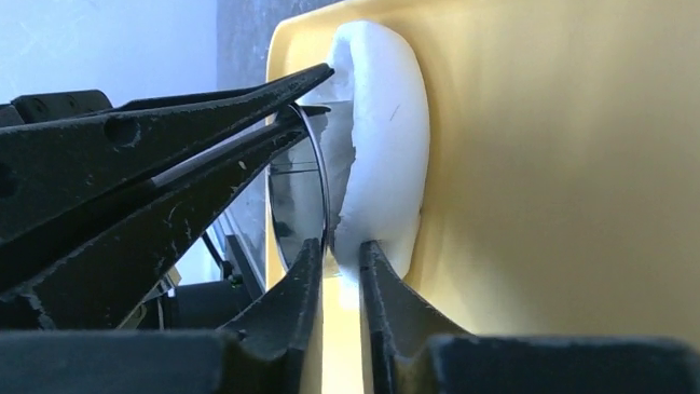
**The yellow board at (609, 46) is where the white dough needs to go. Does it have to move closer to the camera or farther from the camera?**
closer

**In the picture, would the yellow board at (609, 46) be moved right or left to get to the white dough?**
left

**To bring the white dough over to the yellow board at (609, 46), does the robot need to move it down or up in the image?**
up

